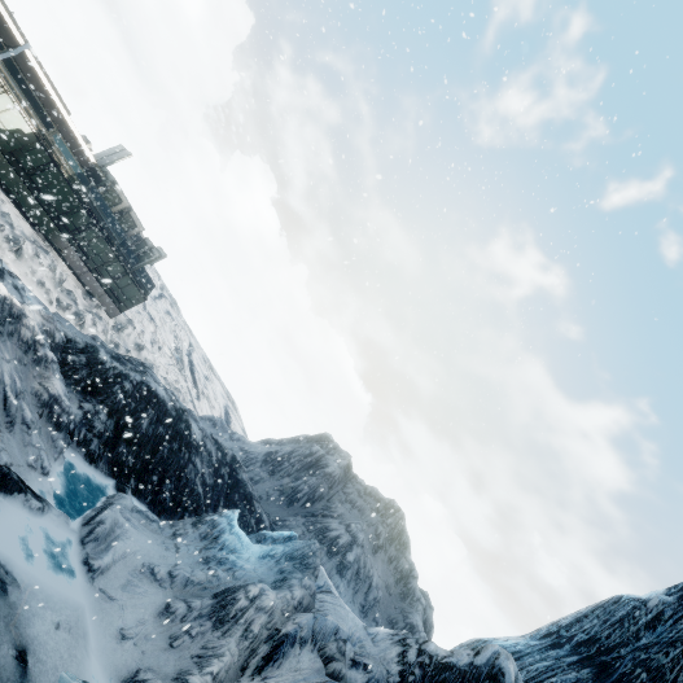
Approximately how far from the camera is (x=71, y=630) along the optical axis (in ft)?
27.7

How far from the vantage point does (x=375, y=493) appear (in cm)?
3819

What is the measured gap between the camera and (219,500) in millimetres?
23514

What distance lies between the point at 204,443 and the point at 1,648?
17992mm

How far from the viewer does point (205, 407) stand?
47.7 metres

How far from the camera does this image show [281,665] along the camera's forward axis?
10.6 m

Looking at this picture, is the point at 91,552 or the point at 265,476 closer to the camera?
the point at 91,552

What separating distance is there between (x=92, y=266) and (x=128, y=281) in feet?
7.54

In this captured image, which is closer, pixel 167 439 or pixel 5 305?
pixel 5 305

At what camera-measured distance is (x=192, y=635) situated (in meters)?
10.4

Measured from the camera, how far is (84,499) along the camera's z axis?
1276 cm

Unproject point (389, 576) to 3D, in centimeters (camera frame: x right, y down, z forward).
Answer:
(392, 1906, 3506)

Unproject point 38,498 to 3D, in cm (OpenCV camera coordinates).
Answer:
(-708, 363, 990)

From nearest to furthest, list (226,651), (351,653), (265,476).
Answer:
1. (226,651)
2. (351,653)
3. (265,476)

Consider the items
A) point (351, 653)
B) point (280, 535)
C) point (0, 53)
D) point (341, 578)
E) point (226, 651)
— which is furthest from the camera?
point (341, 578)

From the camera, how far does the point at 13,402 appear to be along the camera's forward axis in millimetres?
10134

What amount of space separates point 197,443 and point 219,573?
409 inches

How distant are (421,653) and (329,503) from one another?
23.6 meters

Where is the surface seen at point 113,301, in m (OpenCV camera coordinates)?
(-14.82, -2.68, 26.82)

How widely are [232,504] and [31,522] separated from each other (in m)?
16.1

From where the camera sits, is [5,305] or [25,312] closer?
[5,305]

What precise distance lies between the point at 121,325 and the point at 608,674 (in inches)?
1250

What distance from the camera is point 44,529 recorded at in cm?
981
